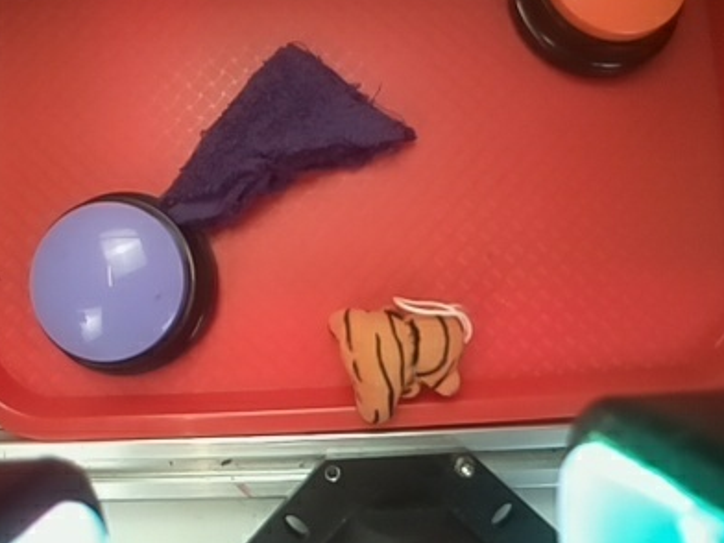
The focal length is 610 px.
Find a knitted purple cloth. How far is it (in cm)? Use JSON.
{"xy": [270, 148], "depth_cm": 27.3}
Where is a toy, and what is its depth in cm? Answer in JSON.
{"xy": [399, 351], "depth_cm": 26.0}
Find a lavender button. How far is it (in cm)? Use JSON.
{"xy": [113, 283], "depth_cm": 26.2}
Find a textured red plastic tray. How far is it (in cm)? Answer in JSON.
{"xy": [673, 194], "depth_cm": 30.4}
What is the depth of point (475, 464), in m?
0.27
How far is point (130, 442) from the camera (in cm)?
28.7
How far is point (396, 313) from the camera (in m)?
0.29
